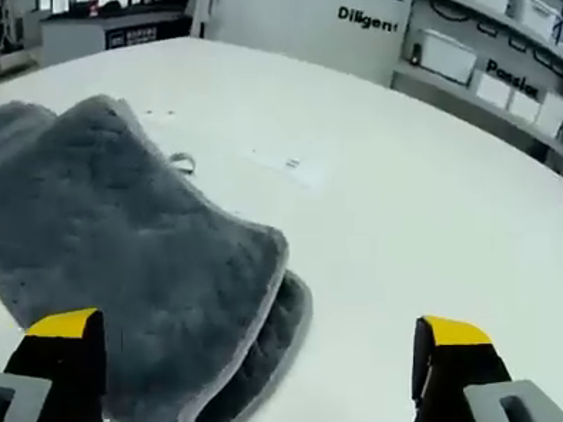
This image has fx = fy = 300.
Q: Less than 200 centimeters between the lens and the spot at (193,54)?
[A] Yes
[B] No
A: A
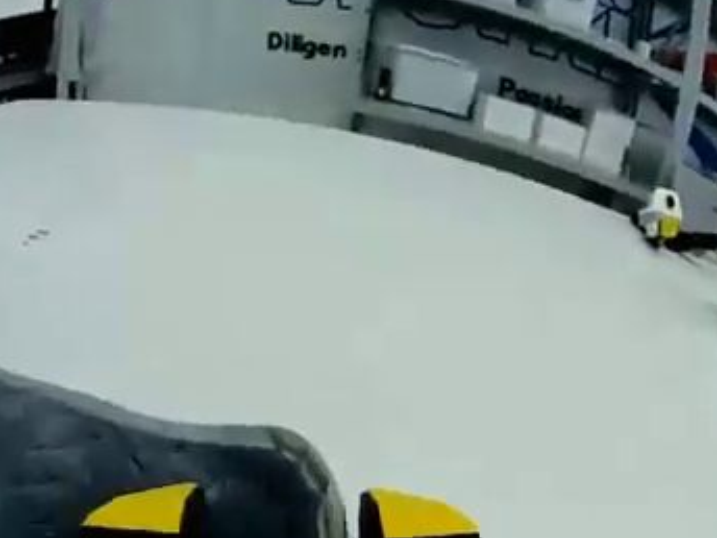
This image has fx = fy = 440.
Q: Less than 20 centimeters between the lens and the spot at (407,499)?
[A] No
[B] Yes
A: B
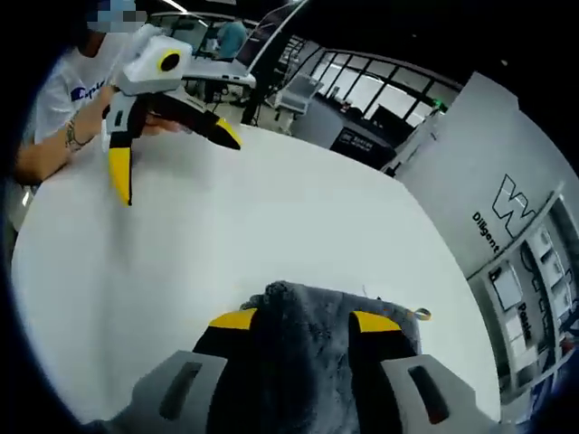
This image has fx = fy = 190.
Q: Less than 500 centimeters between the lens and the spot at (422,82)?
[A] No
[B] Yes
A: B
